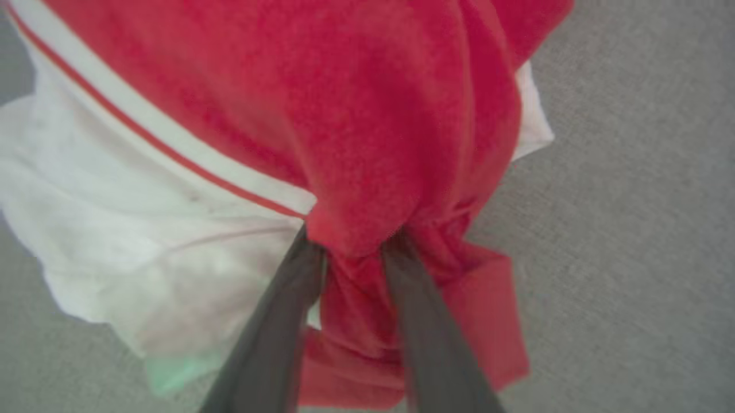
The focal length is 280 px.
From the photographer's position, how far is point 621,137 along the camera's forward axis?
10.4 centimetres

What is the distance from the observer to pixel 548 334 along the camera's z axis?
107mm

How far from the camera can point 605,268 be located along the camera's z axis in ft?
0.346

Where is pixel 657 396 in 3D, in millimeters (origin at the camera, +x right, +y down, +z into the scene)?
(121, 83, 106)

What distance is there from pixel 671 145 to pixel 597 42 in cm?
5.0

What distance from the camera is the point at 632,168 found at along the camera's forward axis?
0.104m

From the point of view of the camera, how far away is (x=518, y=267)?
10.7cm

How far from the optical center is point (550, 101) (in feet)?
0.345

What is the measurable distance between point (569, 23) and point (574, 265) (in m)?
0.095

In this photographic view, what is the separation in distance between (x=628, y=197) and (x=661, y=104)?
0.040 meters

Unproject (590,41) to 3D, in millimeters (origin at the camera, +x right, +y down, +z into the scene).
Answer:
(88, -61, 105)

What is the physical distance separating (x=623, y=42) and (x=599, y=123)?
0.034m

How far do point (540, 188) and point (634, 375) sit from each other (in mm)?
87

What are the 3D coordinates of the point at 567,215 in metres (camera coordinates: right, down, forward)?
(0.078, 0.007, 0.106)

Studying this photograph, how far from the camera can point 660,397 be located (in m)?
0.106

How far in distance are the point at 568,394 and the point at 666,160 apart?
10.1 cm

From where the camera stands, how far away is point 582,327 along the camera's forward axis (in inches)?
4.20

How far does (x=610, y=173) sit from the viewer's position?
0.105 metres
